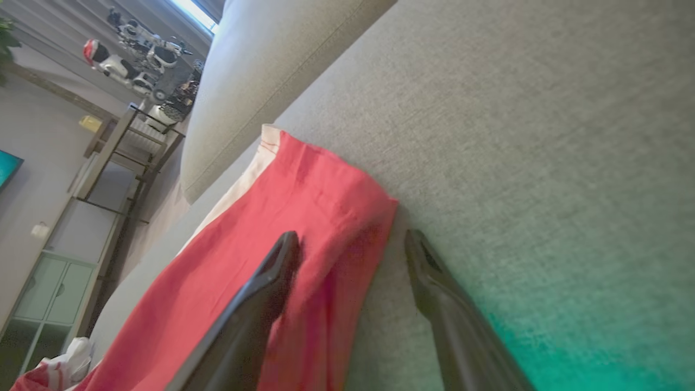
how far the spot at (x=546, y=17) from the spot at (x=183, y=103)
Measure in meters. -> Approximately 3.40 meters.
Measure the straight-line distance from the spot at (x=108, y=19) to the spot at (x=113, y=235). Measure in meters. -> Approximately 2.14 meters.
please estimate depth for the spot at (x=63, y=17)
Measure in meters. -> Approximately 2.45 meters.
